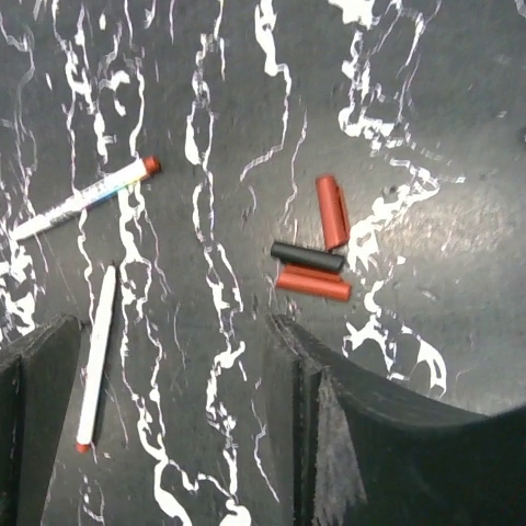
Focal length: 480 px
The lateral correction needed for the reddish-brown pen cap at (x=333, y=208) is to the right.
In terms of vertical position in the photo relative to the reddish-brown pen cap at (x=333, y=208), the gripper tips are further down.
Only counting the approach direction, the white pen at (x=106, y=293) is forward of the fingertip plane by 0.114 metres.
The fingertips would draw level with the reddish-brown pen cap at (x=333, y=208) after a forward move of 0.113 metres.
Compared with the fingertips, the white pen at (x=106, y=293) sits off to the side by 0.049 metres left.
